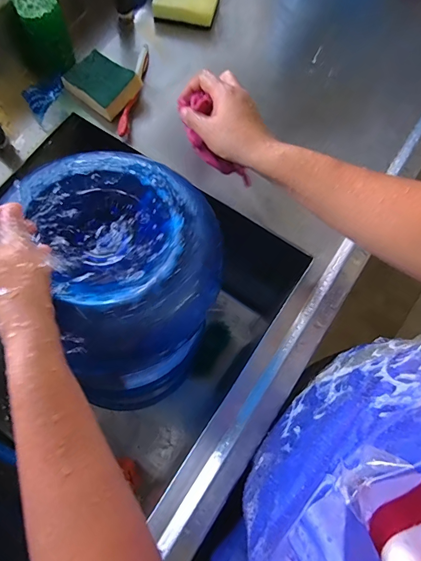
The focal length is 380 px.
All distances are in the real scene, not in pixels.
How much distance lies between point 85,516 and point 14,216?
0.23 metres

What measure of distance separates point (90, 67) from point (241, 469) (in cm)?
59.8

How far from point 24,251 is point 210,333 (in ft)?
1.84

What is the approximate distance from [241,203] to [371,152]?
21.6 cm

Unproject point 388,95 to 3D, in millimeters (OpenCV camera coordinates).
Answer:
(278, -294, 629)

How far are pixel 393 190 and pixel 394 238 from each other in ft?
0.15

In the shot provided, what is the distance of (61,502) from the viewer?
0.753 feet

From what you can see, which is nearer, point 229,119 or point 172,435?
point 229,119

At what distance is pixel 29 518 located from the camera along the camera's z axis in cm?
23.4

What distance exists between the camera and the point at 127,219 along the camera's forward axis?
389 mm

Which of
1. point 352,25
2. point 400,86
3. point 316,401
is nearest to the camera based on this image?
point 316,401

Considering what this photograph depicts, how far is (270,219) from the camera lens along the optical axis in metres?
0.53

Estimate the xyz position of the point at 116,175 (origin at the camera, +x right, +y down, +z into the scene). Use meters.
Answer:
(-0.104, -0.115, 0.404)

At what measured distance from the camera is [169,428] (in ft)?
2.49

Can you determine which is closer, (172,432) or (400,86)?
(400,86)

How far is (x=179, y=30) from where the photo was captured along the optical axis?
0.64 metres

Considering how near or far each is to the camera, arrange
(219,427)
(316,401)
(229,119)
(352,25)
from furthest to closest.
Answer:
(352,25) > (219,427) > (229,119) > (316,401)

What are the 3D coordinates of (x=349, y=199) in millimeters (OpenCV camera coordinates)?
(134, -80, 385)

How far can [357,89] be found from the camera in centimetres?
63.3

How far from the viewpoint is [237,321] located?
819 millimetres

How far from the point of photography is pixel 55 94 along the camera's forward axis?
54.8 cm

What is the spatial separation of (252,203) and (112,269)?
248 mm
